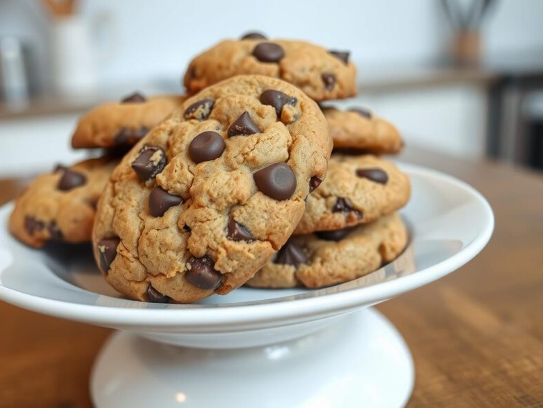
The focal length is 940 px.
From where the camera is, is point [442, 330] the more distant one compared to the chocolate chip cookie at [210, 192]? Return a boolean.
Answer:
true
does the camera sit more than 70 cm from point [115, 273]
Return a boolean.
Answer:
false
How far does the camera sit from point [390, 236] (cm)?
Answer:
Estimated at 37.6 cm.
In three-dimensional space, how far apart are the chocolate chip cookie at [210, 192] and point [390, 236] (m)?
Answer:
About 0.088 m apart.
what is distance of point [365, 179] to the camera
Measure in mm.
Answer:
Depth: 375 mm.
